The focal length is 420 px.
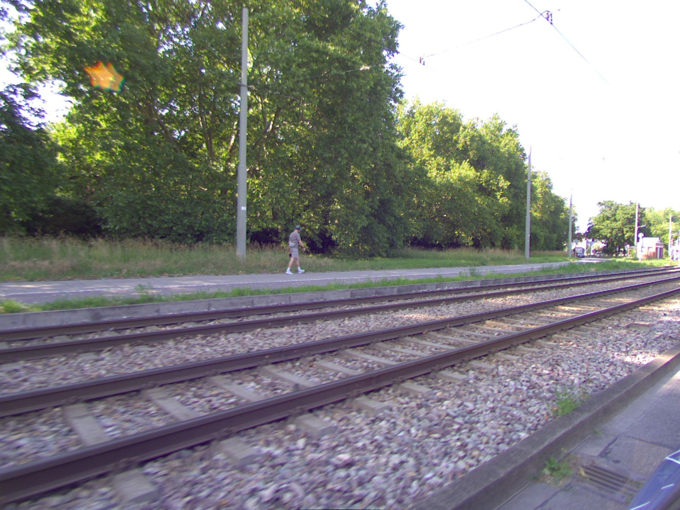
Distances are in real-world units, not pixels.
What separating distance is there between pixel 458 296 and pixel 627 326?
16.4 feet

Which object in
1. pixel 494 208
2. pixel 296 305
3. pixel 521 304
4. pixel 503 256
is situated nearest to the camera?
pixel 296 305

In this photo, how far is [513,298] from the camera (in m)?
11.5

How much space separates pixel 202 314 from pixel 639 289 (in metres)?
16.8

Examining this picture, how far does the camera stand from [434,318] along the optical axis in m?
8.19

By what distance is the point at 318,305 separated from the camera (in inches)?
373

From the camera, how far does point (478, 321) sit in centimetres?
830

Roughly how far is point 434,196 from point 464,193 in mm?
3732

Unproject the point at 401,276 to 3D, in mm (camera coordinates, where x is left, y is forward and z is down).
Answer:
(-2369, 16251, 777)

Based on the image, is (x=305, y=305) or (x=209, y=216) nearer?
(x=305, y=305)

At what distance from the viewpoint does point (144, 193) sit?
21328 mm

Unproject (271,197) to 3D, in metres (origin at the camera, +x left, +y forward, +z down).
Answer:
(3.76, 23.10, -3.05)

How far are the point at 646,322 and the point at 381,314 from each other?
5.25 metres

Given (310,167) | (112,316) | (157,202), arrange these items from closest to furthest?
(112,316) < (157,202) < (310,167)

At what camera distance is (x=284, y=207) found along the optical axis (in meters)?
23.1

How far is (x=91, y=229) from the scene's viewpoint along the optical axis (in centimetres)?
2742

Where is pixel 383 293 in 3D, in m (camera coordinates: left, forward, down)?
(-1.26, 12.11, 1.05)

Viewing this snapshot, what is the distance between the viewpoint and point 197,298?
858cm

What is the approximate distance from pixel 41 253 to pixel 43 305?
777cm

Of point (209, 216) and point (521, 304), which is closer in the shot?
point (521, 304)

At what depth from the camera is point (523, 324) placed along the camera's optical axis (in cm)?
814

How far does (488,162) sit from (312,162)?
151ft

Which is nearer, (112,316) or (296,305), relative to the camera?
(112,316)
